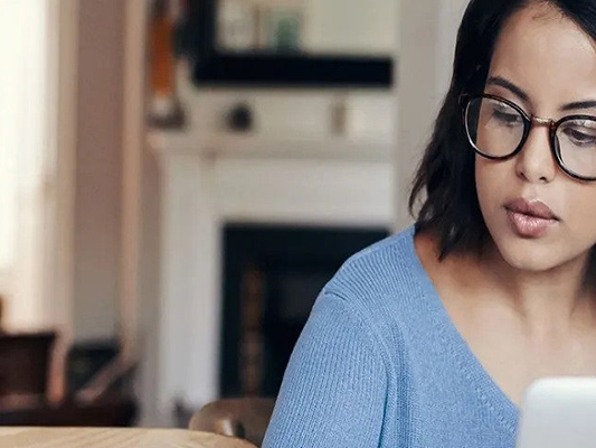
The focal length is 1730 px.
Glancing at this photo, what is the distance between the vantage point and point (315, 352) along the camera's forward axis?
1350 millimetres

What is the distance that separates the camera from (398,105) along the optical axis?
3.09m

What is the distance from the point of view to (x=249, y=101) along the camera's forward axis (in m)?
6.03

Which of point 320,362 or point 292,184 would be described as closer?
point 320,362

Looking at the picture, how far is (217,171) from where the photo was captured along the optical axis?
6.16 metres

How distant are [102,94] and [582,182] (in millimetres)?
6008

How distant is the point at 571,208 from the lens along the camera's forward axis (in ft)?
4.56

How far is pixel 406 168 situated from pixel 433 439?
5.15 feet

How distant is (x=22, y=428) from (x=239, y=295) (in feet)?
15.5

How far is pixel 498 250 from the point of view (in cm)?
148

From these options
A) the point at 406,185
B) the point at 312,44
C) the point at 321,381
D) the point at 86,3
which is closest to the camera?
the point at 321,381

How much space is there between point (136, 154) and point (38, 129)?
2.96 ft

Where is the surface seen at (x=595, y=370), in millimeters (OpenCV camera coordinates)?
(259, 127, 1514)

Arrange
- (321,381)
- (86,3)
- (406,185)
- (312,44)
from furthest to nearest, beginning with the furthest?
(86,3)
(312,44)
(406,185)
(321,381)

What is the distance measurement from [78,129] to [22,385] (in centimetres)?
192

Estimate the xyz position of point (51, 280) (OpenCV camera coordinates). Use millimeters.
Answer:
(-1076, 247, 7567)

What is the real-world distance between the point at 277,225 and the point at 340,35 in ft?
2.33

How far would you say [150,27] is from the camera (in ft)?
21.8

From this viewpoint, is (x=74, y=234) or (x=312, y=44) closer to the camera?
(x=312, y=44)

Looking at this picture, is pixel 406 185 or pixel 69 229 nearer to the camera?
pixel 406 185

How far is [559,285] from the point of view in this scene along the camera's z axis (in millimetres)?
1501

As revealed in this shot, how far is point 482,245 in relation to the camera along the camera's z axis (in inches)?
58.5

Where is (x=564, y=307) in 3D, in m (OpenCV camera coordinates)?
(0.23, 0.07, 1.51)
